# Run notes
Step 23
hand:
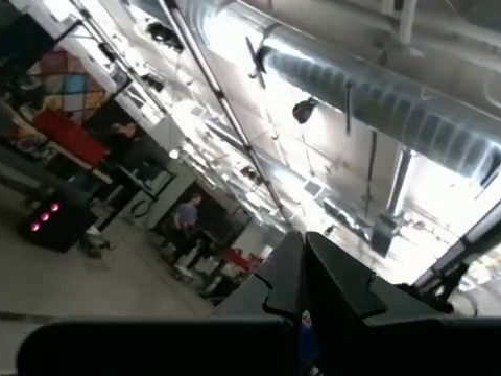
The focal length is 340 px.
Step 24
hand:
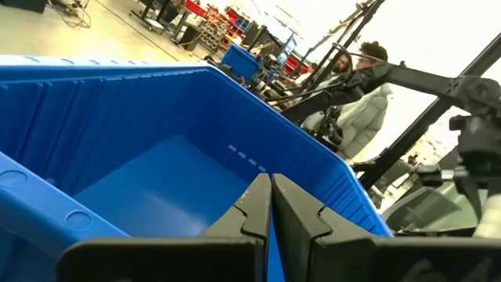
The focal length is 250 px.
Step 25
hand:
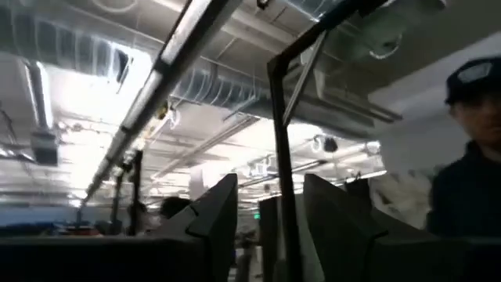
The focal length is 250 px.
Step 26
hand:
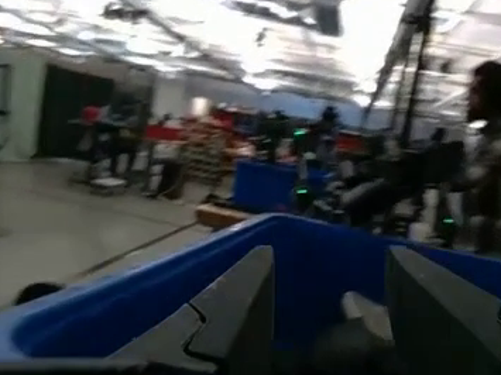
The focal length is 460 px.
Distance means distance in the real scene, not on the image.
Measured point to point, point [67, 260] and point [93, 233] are 0.87m apart.
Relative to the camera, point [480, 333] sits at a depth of 0.06m.
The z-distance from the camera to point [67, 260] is 3.64m.
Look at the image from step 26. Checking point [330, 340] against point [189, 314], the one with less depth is point [189, 314].
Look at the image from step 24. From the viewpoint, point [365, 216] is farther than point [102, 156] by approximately 0.08m.
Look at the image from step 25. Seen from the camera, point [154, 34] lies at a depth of 2.32m.
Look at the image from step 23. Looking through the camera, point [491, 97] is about 2.24m away.
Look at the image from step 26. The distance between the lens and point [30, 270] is 3.33m.
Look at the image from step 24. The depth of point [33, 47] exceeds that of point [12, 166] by 2.23m.
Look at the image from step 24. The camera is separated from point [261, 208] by 0.07m.
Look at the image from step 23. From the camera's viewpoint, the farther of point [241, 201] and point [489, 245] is point [241, 201].
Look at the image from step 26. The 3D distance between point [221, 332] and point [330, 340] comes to 0.49m.
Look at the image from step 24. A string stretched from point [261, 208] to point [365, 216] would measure 0.42m.
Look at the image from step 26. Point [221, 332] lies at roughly 0.07m from the camera.
